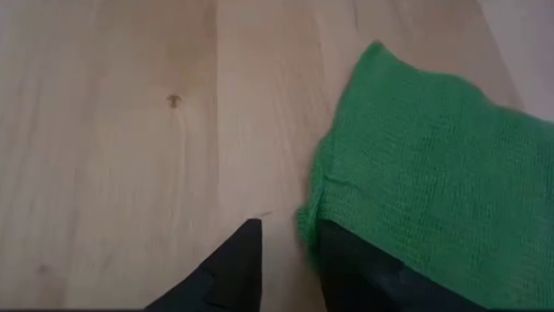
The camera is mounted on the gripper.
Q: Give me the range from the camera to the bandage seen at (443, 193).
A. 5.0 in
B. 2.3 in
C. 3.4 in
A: A
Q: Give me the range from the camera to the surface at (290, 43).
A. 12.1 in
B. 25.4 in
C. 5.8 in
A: C
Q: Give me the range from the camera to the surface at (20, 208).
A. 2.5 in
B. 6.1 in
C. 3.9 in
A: C
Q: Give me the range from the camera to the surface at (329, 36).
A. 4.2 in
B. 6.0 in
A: B
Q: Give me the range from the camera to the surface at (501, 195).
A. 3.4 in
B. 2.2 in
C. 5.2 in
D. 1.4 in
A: C
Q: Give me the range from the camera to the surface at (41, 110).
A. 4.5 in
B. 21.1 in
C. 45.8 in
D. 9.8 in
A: A
